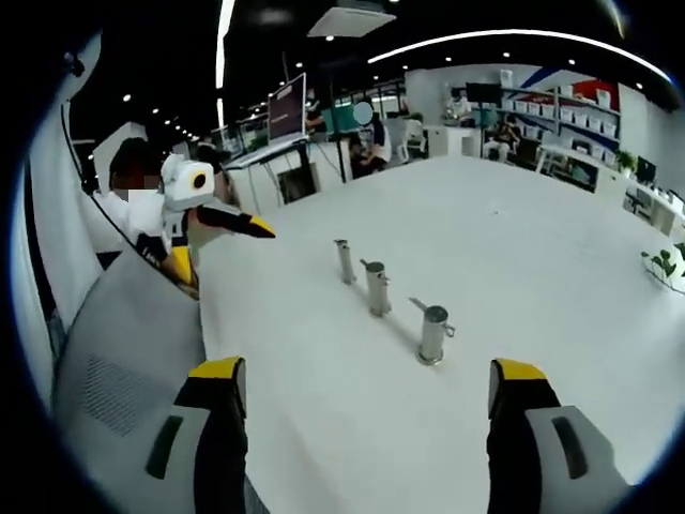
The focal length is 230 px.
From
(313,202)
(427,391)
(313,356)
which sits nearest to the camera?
(427,391)

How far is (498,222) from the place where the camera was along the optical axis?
391 millimetres

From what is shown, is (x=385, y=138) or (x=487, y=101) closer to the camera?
(x=385, y=138)

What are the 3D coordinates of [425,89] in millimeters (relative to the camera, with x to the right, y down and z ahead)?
(1673, -4169, 4127)

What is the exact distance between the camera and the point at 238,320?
28.0 cm

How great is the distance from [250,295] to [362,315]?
0.181 metres

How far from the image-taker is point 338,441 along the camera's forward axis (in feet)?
0.475

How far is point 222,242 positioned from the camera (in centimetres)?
51.1

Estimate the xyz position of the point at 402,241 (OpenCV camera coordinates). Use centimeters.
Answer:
(8.0, -3.5, 38.1)

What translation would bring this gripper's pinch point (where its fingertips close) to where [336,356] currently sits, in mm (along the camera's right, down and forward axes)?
(-24, 36, 95)

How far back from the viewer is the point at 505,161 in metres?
3.232

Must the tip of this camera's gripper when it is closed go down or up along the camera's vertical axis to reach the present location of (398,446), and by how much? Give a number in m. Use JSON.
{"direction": "down", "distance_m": 0.085}

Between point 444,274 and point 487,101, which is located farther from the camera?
point 487,101

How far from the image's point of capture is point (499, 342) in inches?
7.60

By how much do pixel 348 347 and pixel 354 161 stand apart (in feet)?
7.979

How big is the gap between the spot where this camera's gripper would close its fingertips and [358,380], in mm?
84

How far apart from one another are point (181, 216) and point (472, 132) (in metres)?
4.057

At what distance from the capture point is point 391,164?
2482 millimetres

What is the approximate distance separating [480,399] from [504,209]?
0.440 meters

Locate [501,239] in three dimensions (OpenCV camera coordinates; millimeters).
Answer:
(257, -40, 342)

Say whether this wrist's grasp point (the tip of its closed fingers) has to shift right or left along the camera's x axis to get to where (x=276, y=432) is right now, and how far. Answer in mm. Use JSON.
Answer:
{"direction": "left", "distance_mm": 76}

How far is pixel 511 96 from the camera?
3.030 meters

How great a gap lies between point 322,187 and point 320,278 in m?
2.009

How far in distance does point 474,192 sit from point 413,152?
3.184 metres

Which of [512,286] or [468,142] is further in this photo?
[468,142]

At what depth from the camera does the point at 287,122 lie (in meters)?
0.719

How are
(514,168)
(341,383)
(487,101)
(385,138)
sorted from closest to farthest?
(341,383) < (514,168) < (385,138) < (487,101)
